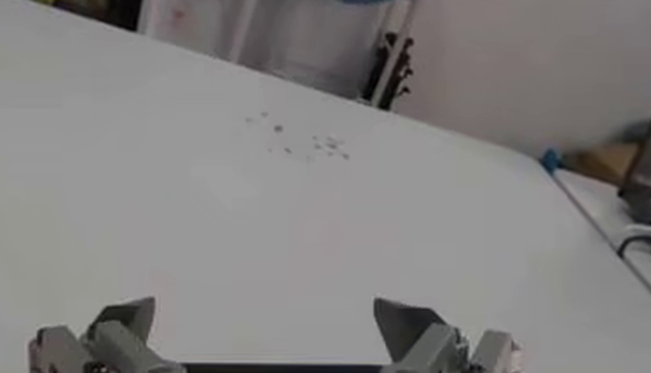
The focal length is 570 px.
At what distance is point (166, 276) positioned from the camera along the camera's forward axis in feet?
1.040

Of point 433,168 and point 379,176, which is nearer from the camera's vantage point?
point 379,176

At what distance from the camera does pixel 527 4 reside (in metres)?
1.991

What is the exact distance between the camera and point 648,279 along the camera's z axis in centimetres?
54.5

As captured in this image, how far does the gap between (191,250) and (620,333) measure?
320 millimetres

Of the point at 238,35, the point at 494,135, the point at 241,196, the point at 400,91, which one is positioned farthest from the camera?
the point at 494,135

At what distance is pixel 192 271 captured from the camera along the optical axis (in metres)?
0.329

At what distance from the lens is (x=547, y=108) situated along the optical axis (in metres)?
2.184

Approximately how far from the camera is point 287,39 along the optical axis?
197.3 cm

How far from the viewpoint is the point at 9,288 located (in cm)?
26.3

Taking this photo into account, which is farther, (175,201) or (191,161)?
(191,161)

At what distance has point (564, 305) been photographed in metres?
0.460

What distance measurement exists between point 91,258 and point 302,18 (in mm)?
1752

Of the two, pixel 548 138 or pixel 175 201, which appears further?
pixel 548 138

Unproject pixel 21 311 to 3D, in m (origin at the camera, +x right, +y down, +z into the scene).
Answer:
(-0.145, 0.060, 0.256)

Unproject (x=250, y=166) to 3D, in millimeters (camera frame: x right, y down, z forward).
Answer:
(-63, -16, 467)

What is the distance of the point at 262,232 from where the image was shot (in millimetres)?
390

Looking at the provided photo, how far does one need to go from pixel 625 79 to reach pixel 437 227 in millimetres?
1946

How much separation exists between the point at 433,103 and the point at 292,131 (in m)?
1.648

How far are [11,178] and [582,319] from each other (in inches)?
16.27

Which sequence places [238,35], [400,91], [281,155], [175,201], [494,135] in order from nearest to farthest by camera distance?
[175,201]
[281,155]
[238,35]
[400,91]
[494,135]

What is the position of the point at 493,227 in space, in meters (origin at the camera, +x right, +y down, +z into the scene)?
(0.145, 0.036, 0.536)

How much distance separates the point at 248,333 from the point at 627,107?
7.301 feet
